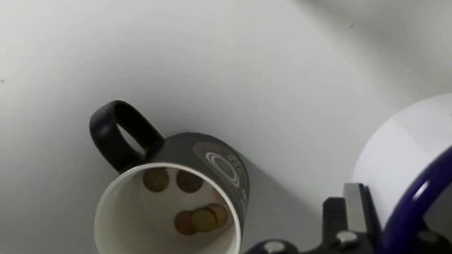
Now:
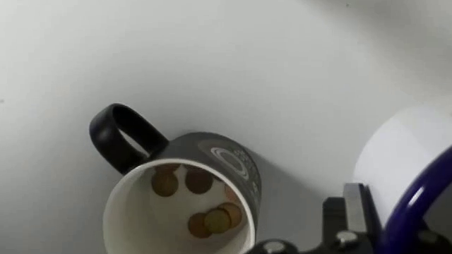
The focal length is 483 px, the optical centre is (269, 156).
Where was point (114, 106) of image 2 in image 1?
[116, 103]
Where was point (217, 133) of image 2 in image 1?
[212, 135]
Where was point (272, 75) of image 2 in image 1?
[271, 85]
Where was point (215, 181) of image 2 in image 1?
[205, 184]
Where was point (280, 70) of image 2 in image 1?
[279, 82]
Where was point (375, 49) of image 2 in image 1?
[373, 70]
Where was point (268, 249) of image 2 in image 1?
on the gripper
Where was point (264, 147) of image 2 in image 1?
[257, 154]
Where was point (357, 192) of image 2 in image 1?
on the gripper
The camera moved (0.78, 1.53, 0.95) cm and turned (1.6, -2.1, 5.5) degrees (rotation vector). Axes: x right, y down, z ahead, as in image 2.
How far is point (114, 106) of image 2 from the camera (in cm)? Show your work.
In image 1: (116, 103)
Lens distortion: small
Without the rotation = (116, 103) rotated by (-1.6, 2.1, -5.5) degrees = (132, 131)
Parallax in y = 131 - 106 = 25 px
Pixels from centre = 131 - 156 = -25 px
Depth = (focal length × move down - pixels from centre × move ahead) / parallax = (483 × 1.53 - (-25) × 0.95) / 25 = (738.99 - (-23.75)) / 25 = 762.74 / 25 = 30.5 cm
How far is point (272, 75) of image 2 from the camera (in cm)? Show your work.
In image 1: (271, 85)
Lens distortion: small
Without the rotation = (271, 85) rotated by (-1.6, 2.1, -5.5) degrees = (282, 98)
Parallax in y = 98 - 75 = 23 px
Pixels from centre = 98 - 156 = -58 px
Depth = (focal length × move down - pixels from centre × move ahead) / parallax = (483 × 1.53 - (-58) × 0.95) / 23 = (738.99 - (-55.1)) / 23 = 794.09 / 23 = 34.5 cm
